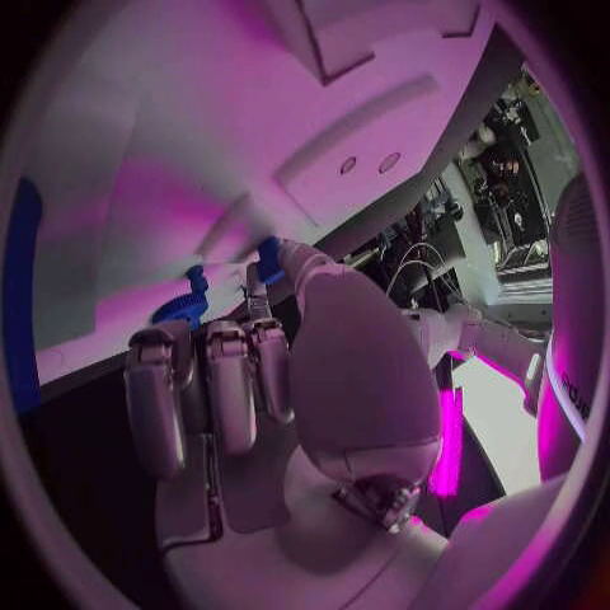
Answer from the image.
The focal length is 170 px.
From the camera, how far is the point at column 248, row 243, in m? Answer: About 0.135 meters
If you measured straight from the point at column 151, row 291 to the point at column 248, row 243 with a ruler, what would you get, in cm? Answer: About 8.5 centimeters
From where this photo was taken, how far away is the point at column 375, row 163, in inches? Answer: About 4.4 inches
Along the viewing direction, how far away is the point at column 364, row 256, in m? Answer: About 1.459 meters
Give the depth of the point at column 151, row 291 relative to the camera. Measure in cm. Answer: About 10.2 centimeters
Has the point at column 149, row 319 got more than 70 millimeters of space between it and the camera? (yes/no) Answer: Yes
